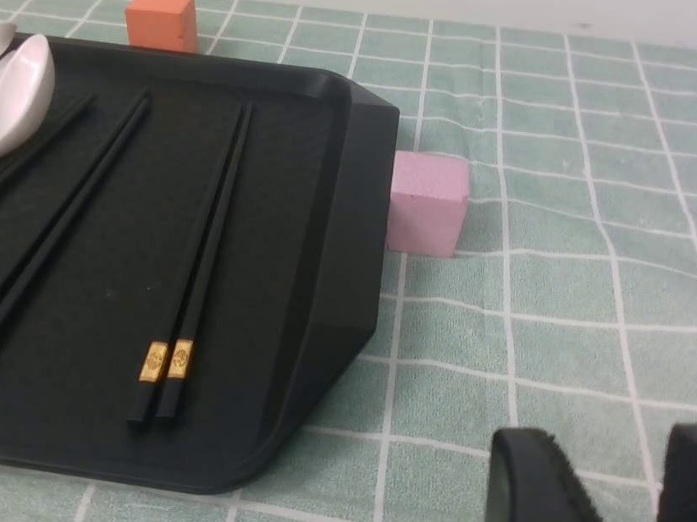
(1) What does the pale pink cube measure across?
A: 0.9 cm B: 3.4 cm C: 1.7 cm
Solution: B
